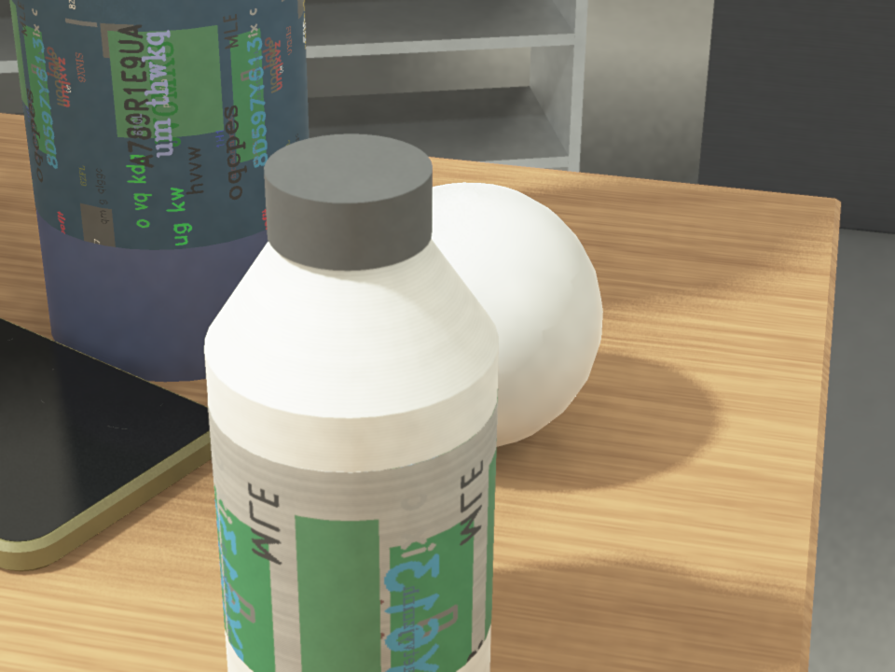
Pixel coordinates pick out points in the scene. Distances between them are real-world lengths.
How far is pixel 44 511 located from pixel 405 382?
13.2 cm

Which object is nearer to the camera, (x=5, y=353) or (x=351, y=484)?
(x=351, y=484)

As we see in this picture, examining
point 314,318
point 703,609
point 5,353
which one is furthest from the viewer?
point 5,353

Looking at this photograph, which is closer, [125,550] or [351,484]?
[351,484]

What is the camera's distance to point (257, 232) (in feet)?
1.462

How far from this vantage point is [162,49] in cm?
41.0

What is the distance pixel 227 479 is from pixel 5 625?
0.279ft

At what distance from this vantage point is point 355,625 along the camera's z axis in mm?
316

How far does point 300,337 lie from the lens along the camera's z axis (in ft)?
0.970

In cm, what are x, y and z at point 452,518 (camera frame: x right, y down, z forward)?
(0.1, 3.4, 31.4)

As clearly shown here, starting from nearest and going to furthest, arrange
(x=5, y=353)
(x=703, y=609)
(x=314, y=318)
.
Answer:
1. (x=314, y=318)
2. (x=703, y=609)
3. (x=5, y=353)

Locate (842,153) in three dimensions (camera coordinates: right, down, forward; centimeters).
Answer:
(45.1, -20.8, 192.6)

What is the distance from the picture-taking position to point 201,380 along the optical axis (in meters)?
0.457

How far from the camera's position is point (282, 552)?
0.312m

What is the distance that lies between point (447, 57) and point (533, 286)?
2.102 meters

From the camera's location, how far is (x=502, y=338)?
38.9cm

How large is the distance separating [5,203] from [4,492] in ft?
0.592

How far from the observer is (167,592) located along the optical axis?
14.89 inches

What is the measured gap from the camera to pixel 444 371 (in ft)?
0.984

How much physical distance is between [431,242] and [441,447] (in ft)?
0.123

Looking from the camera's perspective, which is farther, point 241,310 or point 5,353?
point 5,353

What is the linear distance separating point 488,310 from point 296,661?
10.1cm

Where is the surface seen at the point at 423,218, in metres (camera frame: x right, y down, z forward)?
(-0.004, -0.021, 0.298)
